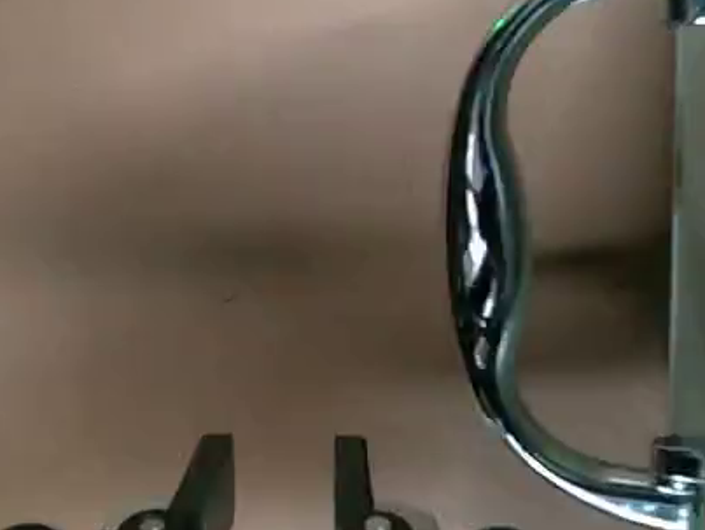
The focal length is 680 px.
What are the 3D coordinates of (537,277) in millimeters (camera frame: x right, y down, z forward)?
(86, 6, 320)

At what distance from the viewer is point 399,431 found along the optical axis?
1.128ft

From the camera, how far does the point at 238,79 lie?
30.7 centimetres

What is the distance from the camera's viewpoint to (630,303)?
1.048 ft

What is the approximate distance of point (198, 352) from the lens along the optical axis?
13.43 inches

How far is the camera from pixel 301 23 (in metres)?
0.300

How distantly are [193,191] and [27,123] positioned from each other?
0.088 m

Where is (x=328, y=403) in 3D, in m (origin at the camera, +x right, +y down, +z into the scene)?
(-0.013, 0.070, 0.343)

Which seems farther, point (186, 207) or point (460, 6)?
point (186, 207)

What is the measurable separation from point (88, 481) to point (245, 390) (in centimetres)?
10.6

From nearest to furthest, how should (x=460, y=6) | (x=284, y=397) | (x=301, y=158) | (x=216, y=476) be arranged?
(x=216, y=476)
(x=460, y=6)
(x=301, y=158)
(x=284, y=397)

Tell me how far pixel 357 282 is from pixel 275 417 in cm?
8.3

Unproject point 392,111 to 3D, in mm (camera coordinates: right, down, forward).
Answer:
(18, -69, 306)

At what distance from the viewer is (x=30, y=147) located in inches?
12.66

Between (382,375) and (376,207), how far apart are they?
84 millimetres

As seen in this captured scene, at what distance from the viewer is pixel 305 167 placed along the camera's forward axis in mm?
315

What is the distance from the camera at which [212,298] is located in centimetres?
33.4

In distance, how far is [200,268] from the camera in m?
0.330

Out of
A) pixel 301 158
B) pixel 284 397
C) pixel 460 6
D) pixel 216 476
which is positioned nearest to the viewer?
pixel 216 476

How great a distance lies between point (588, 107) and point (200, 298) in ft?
0.660

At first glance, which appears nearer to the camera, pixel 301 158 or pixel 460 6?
pixel 460 6

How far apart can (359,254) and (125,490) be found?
18.4cm
